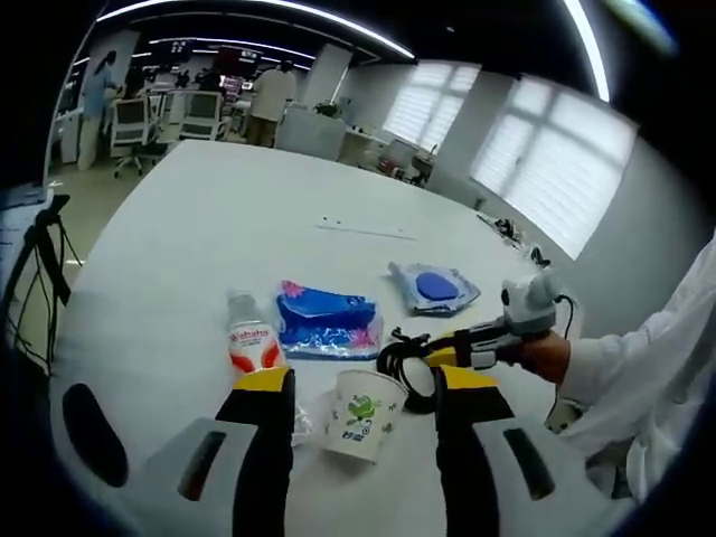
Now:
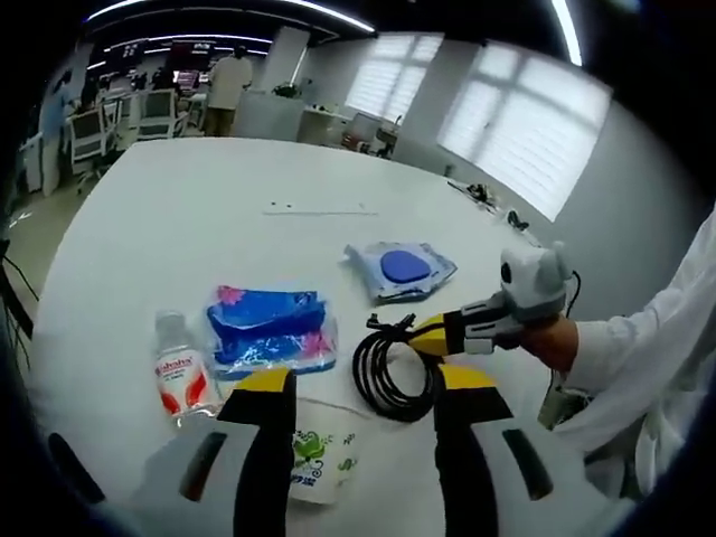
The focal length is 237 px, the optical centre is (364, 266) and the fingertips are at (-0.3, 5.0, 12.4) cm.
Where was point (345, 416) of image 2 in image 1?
[392, 387]
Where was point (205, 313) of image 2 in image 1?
[274, 299]
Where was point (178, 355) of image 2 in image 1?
[255, 326]
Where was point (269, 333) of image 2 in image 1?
[325, 324]
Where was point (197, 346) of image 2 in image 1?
[268, 323]
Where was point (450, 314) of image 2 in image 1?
[460, 331]
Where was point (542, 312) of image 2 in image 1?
[533, 327]
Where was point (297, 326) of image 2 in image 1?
[350, 321]
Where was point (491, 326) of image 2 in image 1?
[494, 342]
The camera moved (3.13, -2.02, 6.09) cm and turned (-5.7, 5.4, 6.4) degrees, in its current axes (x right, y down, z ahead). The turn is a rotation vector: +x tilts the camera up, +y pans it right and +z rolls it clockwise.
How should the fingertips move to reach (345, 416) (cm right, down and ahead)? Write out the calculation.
In image 1: (392, 387)
Lens distortion: too large to triangulate
Estimated depth ≈ 14.6 cm
Right of the camera ≈ -1.4 cm
Down from the camera ≈ 10.9 cm
Offset = (right, down, depth) - fingertips = (-1.4, 10.9, 14.6) - (-0.3, 5.0, 12.4) = (-1.1, 5.9, 2.2) cm
Is that point where the fingertips would close? no
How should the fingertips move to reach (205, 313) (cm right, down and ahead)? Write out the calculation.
In image 1: (274, 299)
Lens distortion: too large to triangulate
Estimated depth ≈ 19.0 cm
Right of the camera ≈ -15.7 cm
Down from the camera ≈ 4.6 cm
Offset = (right, down, depth) - fingertips = (-15.7, 4.6, 19.0) - (-0.3, 5.0, 12.4) = (-15.4, -0.4, 6.6) cm
Is that point where the fingertips would close? no
